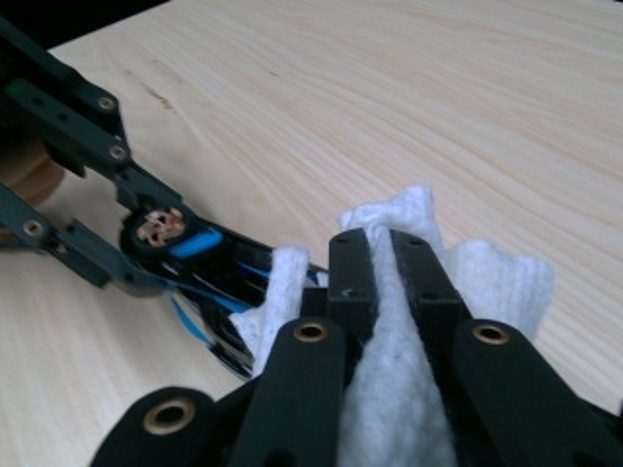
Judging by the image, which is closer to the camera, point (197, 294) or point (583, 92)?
point (197, 294)

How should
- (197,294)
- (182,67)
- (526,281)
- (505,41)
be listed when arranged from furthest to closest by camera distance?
(182,67) → (505,41) → (197,294) → (526,281)

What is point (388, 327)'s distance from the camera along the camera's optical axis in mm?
77

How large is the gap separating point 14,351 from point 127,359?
59 mm

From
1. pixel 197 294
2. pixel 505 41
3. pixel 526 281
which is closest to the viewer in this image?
pixel 526 281

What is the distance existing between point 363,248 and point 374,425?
0.128 feet

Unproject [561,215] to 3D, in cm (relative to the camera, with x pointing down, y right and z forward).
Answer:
(-0.9, 12.7, 20.7)

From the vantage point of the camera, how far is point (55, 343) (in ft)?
0.67

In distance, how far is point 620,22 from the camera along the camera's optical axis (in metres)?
0.31

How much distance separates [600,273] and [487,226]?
53 millimetres

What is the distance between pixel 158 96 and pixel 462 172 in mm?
242

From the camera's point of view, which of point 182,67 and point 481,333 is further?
point 182,67

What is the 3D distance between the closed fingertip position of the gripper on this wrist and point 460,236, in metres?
0.11

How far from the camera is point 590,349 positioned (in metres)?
0.16

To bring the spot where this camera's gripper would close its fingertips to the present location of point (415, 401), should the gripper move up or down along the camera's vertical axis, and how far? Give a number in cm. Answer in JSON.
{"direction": "down", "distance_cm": 2.1}

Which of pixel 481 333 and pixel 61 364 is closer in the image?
pixel 481 333

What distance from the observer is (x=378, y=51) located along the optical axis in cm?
33.6

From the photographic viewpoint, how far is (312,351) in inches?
2.51

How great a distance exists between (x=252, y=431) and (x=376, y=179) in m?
0.20

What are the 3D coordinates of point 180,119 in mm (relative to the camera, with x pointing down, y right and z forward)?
(-83, -95, 313)

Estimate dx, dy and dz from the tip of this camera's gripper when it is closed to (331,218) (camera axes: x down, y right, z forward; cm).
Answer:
(-1.4, -0.3, 11.7)

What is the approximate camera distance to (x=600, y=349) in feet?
0.53

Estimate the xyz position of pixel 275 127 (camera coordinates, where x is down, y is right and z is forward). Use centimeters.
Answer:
(-7.2, -2.4, 29.0)

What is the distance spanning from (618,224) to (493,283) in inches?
5.75

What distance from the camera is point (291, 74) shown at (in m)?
0.33

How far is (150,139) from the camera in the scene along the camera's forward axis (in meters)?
0.30

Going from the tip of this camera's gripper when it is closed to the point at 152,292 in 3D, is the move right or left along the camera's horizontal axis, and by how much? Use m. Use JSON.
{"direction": "left", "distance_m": 0.073}
